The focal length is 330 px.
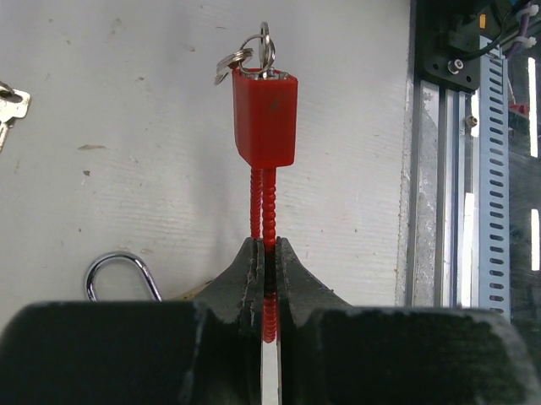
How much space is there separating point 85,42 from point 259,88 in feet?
0.57

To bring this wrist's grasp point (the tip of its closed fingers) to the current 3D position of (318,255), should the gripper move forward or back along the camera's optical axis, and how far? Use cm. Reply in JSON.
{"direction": "forward", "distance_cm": 9.4}

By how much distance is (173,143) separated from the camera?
8.74 inches

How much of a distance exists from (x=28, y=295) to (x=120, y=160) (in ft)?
0.30

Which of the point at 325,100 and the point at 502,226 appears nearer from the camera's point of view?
the point at 325,100

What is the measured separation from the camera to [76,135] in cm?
20.4

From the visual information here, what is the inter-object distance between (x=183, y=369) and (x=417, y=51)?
0.35 meters

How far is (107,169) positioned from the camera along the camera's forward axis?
0.21 metres

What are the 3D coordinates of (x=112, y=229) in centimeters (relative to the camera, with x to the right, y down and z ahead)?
(-9.8, 1.4, 20.3)

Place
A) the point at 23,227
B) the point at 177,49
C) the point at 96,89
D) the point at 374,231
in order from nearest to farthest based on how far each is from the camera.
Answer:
1. the point at 23,227
2. the point at 96,89
3. the point at 177,49
4. the point at 374,231

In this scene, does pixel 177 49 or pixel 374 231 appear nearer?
pixel 177 49

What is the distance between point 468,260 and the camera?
11.49 inches

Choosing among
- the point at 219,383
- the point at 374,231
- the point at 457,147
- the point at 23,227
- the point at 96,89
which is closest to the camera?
the point at 219,383

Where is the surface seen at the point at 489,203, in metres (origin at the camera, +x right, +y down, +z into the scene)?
(0.207, -0.002, 0.310)

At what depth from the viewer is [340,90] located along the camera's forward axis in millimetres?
272

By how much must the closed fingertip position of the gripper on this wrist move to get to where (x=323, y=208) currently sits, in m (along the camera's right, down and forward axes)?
(0.039, -0.016, 0.101)

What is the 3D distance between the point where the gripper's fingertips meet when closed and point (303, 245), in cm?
9.5

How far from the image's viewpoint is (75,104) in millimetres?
206

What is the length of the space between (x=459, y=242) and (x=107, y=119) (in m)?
0.30

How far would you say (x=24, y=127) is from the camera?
0.20 metres

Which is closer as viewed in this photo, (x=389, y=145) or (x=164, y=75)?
(x=164, y=75)

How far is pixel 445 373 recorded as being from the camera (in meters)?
0.03

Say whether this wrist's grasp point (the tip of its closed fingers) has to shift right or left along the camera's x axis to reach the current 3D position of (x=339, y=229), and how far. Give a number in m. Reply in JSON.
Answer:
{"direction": "right", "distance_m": 0.052}

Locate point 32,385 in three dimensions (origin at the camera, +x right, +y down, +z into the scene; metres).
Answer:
(-0.022, 0.016, 0.030)

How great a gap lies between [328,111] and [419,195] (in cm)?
10.8

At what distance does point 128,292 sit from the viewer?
200 millimetres

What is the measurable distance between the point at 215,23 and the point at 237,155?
102 millimetres
